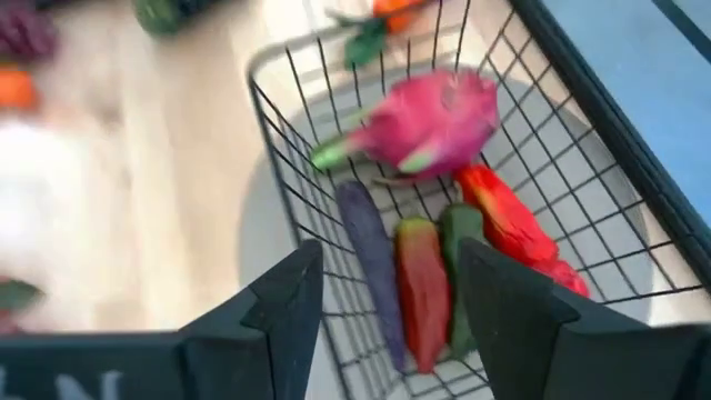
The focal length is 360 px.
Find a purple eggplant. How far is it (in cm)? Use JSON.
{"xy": [372, 261], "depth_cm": 30.4}
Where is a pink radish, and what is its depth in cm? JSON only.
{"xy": [438, 117], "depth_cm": 27.8}
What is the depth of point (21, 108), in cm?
43.1
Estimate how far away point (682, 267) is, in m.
0.31
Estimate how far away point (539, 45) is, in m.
0.40
